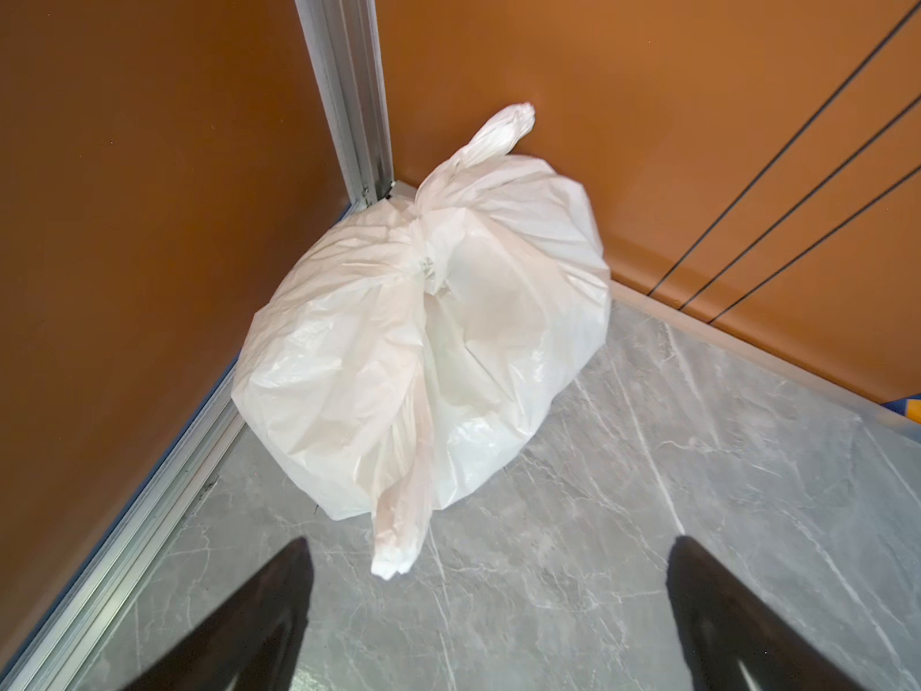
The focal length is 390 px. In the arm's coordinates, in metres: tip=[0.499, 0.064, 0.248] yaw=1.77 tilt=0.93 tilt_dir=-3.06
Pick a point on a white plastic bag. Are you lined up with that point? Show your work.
White plastic bag: pixel (433, 359)
Where the gripper would land if lowered vertically: (449, 546)
Gap right in the image ~ -0.020 m
Gap up in the image ~ 0.102 m
Image right, in the arm's axes = (cos(yaw), sin(yaw)) = (cos(1.77), sin(1.77)) = (-0.198, 0.980)
Image up, in the arm's axes = (-sin(yaw), cos(yaw)) = (-0.980, -0.198)
Move = gap right * image right + gap up * image up = -0.020 * (-0.198, 0.980) + 0.102 * (-0.980, -0.198) = (-0.096, -0.040) m
Goal = tip + move = (0.499, 0.064) + (-0.096, -0.040) = (0.403, 0.024) m
Length of the move = sqrt((-0.096)**2 + (-0.040)**2) = 0.104 m
Lined up (within 0.02 m)? 0.104 >= 0.02, so no
